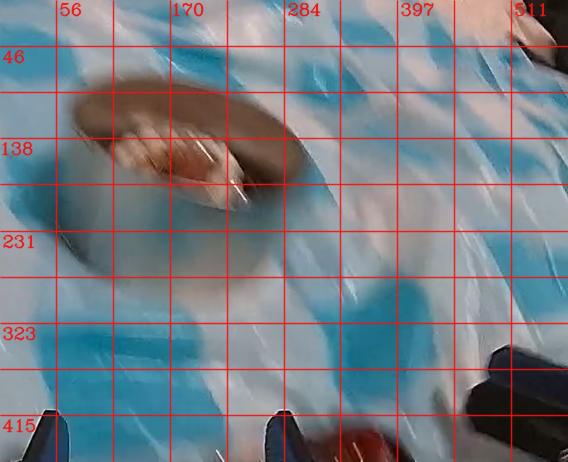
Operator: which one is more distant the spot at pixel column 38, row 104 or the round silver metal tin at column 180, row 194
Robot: The spot at pixel column 38, row 104.
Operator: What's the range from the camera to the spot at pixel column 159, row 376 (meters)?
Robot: 0.161 m.
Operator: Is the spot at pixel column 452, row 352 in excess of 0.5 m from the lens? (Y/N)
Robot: N.
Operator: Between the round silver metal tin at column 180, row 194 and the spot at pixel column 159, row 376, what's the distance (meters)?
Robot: 0.061 m.
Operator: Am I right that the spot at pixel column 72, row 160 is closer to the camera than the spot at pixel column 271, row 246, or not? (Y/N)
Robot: Y.
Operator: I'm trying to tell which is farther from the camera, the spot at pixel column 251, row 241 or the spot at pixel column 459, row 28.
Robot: The spot at pixel column 459, row 28.
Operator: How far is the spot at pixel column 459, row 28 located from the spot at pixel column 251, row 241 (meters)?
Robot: 0.515 m.
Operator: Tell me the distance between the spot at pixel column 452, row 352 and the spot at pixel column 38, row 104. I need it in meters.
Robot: 0.233 m.
